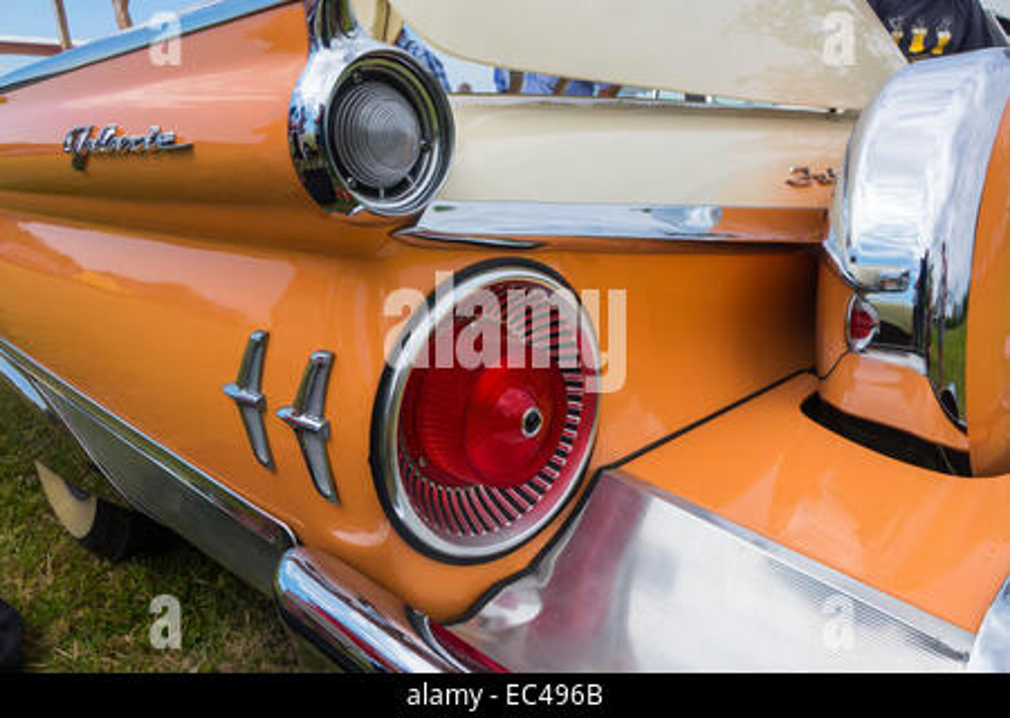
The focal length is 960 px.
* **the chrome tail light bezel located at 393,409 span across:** 209 millimeters.
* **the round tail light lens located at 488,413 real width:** 219 millimeters.
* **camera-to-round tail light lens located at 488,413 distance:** 693 millimeters.
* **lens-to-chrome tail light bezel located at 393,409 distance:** 649 millimeters.
